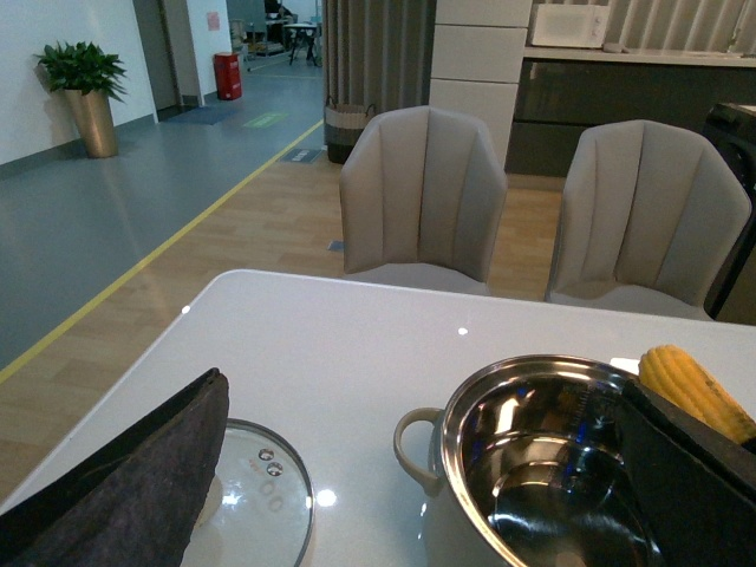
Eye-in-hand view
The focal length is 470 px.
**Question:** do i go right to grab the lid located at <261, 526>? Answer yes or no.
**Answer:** No

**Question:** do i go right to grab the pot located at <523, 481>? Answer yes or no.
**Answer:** Yes

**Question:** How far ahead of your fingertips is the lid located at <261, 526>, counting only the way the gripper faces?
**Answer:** 7.8 inches

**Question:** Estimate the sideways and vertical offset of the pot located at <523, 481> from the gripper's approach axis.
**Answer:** 5.2 inches right, 12.3 inches down

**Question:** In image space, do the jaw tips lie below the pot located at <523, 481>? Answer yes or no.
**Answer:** No

